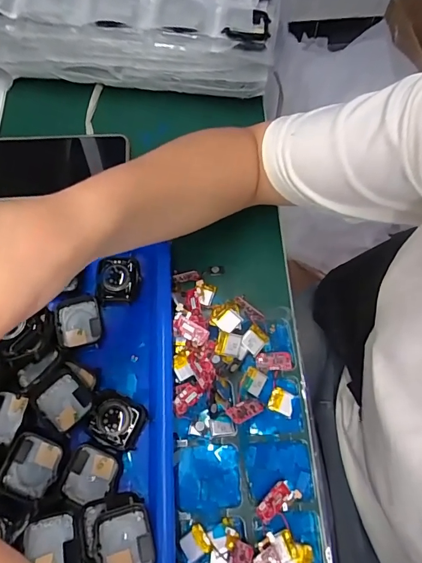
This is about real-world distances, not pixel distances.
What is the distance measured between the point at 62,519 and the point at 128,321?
148 mm

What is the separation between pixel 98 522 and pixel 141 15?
433mm

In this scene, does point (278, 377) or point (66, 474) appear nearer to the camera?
point (66, 474)

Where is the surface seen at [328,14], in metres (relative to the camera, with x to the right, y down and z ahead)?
(0.317, -0.721, 1.117)

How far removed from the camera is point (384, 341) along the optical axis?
12.50 inches

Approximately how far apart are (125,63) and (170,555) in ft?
1.43

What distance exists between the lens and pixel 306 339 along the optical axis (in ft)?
1.80

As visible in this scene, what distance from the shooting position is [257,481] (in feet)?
1.04

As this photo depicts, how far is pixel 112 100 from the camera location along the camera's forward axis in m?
0.46

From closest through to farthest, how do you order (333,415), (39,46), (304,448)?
(304,448)
(39,46)
(333,415)

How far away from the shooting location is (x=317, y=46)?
0.82m

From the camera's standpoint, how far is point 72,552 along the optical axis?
0.902 ft

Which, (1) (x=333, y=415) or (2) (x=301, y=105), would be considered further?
(2) (x=301, y=105)

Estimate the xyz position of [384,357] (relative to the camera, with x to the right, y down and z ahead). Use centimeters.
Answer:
(13.2, 5.7, 31.4)

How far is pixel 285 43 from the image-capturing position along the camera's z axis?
2.637 feet

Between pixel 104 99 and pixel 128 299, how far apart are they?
0.24 m

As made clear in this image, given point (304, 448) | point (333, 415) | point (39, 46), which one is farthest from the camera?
point (333, 415)

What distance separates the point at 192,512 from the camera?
1.008ft

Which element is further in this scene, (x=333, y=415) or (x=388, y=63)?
(x=388, y=63)

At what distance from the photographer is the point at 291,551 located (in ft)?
0.97

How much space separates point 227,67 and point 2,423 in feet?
1.25

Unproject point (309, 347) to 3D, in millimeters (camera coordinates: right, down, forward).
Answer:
(129, 86, 541)

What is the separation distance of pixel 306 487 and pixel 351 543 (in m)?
0.19
